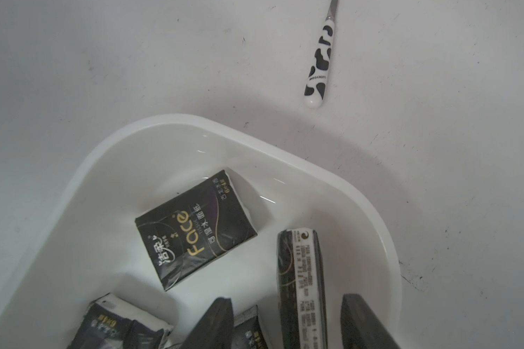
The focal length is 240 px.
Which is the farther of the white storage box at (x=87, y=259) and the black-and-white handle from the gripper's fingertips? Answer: The black-and-white handle
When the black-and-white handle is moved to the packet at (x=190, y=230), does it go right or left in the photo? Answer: Left
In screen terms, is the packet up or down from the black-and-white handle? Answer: Down
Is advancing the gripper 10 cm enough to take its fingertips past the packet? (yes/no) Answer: Yes
